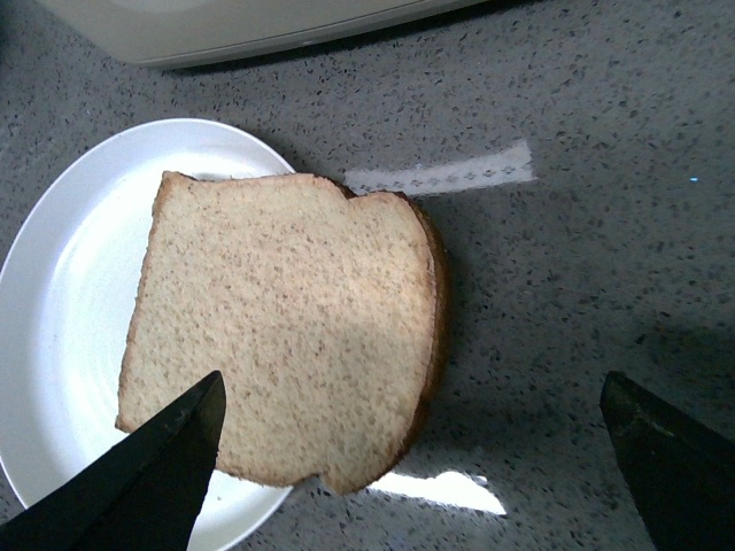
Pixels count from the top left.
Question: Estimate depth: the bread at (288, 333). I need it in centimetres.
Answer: I'd estimate 15.0 centimetres.

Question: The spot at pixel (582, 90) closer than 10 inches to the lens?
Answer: Yep

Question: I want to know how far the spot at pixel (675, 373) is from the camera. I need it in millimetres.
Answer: It's about 140 millimetres away.

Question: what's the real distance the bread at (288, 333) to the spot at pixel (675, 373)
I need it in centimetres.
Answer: My estimate is 12.2 centimetres.

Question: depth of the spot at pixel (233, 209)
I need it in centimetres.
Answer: It's 16.9 centimetres away.

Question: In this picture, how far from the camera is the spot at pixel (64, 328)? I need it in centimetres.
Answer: 22.3 centimetres.

